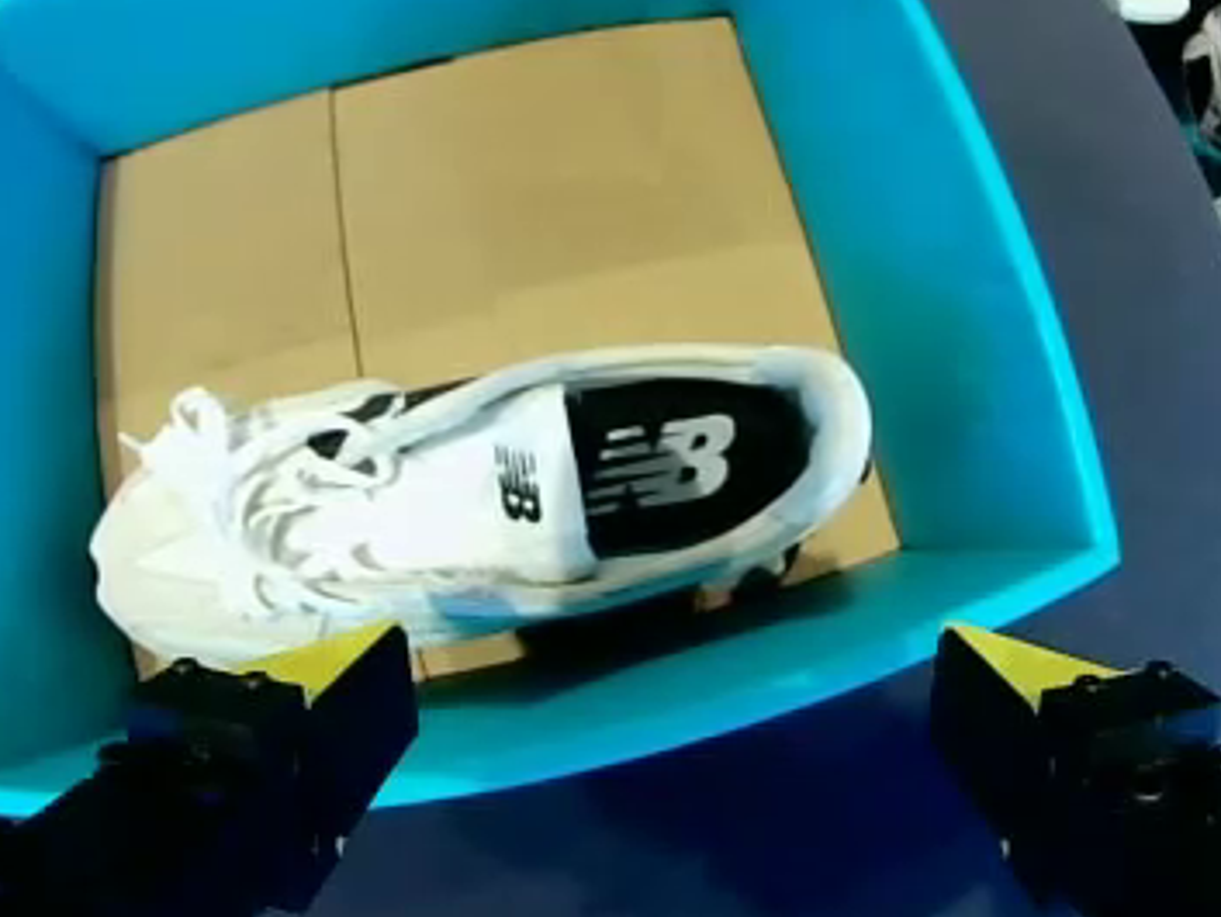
Numbering the items starting from the image's right edge, which gets number 1, the black insole or the tongue?
The black insole.

Cutting a strip off one side of this photo to lose the black insole but keep the tongue, which side should I cut, right or left?
Right.

